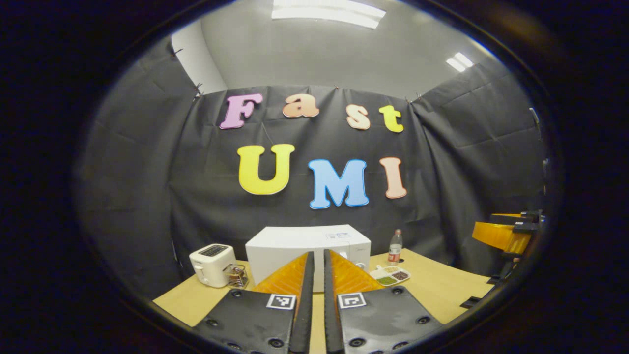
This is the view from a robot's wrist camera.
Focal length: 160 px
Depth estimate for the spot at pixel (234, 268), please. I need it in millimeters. 513
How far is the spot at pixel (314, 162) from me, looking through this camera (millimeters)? 927
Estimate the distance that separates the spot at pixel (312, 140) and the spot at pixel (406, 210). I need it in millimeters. 831
